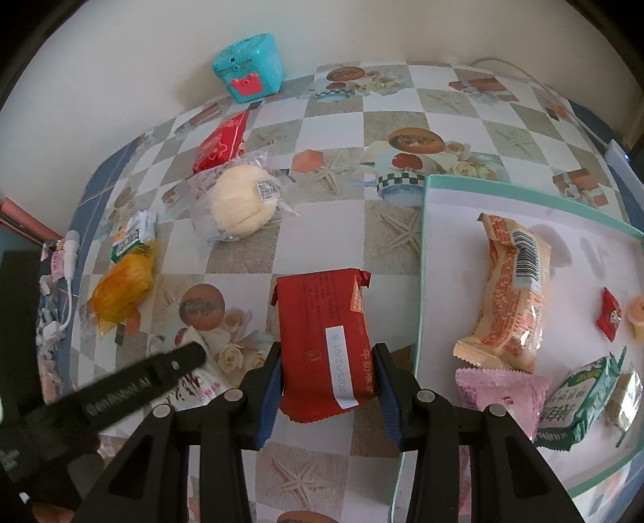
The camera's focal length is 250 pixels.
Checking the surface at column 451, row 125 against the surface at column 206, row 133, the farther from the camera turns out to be the surface at column 206, row 133.
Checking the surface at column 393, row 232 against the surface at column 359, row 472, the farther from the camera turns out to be the surface at column 393, row 232.
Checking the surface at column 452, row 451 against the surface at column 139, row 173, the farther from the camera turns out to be the surface at column 139, row 173.
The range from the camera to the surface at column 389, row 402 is 82 mm.
